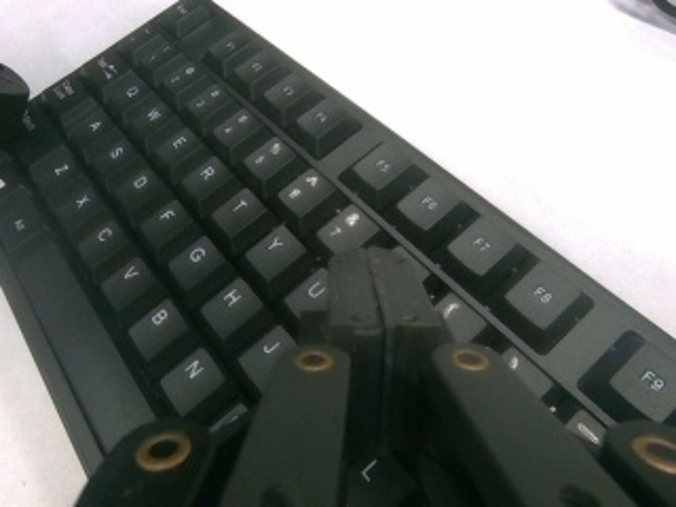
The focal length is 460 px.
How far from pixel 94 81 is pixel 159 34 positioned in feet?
0.108

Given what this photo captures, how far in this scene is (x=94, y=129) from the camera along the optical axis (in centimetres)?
16.5

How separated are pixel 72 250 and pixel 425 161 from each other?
0.116 m

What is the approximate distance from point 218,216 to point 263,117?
4.3 cm

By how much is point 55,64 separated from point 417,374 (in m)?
0.236

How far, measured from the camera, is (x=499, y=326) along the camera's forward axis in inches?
4.44

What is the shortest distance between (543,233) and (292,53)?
130 mm

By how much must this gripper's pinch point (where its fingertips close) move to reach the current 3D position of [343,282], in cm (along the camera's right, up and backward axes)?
(-0.5, 0.1, 2.4)

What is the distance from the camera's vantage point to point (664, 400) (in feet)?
0.321

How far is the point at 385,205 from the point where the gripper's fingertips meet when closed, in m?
0.030

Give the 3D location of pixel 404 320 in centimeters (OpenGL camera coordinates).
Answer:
(1.1, -1.1, -7.5)

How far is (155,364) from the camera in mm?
121

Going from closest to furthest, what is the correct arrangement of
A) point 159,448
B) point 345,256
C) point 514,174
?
point 159,448 < point 345,256 < point 514,174

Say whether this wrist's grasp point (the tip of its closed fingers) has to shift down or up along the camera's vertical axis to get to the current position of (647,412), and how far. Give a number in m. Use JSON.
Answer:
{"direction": "down", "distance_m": 0.027}

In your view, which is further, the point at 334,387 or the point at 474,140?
the point at 474,140

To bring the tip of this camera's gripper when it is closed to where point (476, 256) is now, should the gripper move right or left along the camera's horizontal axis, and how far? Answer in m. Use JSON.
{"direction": "right", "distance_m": 0.030}

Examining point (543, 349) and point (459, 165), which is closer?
point (543, 349)

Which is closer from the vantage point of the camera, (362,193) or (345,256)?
(345,256)

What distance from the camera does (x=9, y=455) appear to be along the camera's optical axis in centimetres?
13.2

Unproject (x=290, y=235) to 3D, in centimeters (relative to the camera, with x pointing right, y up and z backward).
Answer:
(-1.4, 0.5, -13.1)

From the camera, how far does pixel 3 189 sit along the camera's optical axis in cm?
15.9

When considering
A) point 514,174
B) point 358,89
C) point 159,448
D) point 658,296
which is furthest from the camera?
point 358,89

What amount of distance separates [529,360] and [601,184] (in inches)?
2.97

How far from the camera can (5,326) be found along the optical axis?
0.153 metres

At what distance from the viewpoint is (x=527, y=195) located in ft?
0.502

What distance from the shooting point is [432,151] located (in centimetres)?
16.6

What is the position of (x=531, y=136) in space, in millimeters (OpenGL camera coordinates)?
(68, 42, -164)
